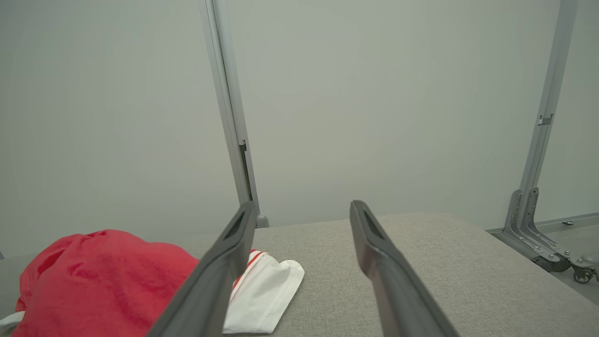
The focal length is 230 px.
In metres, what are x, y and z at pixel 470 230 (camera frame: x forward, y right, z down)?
(0.405, 0.307, 0.076)

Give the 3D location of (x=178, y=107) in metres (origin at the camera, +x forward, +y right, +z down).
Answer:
(0.666, -0.350, -0.236)

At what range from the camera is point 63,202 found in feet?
2.446

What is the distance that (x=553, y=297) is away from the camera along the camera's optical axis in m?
0.252

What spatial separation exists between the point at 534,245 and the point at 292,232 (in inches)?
34.78

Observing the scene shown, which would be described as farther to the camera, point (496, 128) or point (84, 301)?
point (496, 128)

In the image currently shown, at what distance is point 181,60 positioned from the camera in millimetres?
626

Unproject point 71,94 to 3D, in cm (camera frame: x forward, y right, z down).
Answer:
(63.8, -65.8, -27.3)

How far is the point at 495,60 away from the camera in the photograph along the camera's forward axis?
2.113 feet

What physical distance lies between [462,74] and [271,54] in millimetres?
555

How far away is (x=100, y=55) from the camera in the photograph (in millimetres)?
610

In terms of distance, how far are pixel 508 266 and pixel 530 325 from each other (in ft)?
0.349

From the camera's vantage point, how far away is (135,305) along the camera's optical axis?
23.2cm

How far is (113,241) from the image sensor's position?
12.23 inches

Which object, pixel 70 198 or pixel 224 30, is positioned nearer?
pixel 224 30

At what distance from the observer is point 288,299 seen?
0.859ft

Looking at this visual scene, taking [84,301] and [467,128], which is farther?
[467,128]

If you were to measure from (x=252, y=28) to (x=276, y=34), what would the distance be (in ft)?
0.213

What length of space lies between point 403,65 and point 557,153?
2.078ft

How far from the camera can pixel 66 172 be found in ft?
2.341

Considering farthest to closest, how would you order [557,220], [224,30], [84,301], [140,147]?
[557,220], [140,147], [224,30], [84,301]

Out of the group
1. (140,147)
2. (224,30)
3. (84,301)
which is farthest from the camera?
(140,147)

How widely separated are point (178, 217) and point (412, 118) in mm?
824
